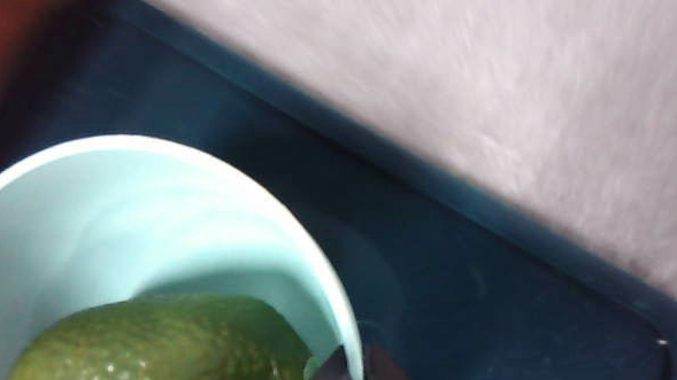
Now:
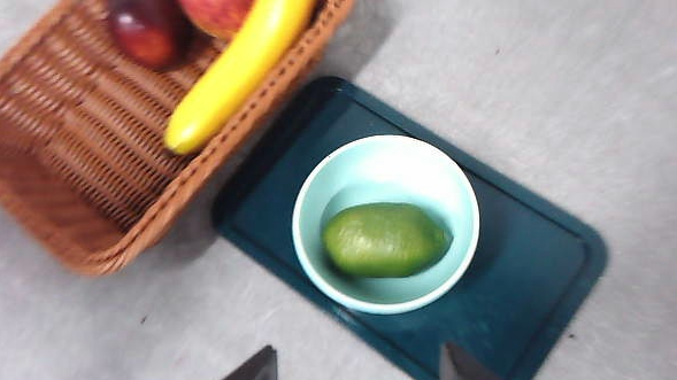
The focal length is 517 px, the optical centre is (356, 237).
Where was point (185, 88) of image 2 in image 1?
out of view
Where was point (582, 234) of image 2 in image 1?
[648, 314]
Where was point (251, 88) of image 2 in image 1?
out of view
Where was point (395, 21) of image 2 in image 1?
out of view
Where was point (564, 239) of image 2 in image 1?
[608, 323]
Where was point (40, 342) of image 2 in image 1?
out of view
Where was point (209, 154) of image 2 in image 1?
out of view
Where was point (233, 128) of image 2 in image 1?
out of view
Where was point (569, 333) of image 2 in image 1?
out of view
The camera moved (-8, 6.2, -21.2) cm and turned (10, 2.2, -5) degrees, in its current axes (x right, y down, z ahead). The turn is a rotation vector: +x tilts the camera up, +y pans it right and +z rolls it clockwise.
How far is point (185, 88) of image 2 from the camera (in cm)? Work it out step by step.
In image 1: out of view, so can't triangulate
Depth by eye ≈ 43.3 cm
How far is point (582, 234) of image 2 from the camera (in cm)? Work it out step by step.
In image 1: (648, 314)
Lens distortion: small
Without the rotation = (648, 314) rotated by (-10, -2.2, 5) degrees = (623, 432)
Parallax in y = 432 - 234 = 198 px
Pixels from centre = 432 - 237 = 195 px
Depth = (focal length * move down - pixels from centre * move ahead) / parallax = (517 * 6.2 - 195 * (-21.2)) / 198 = (3205.4 - (-4134)) / 198 = 7339.4 / 198 = 37.1 cm
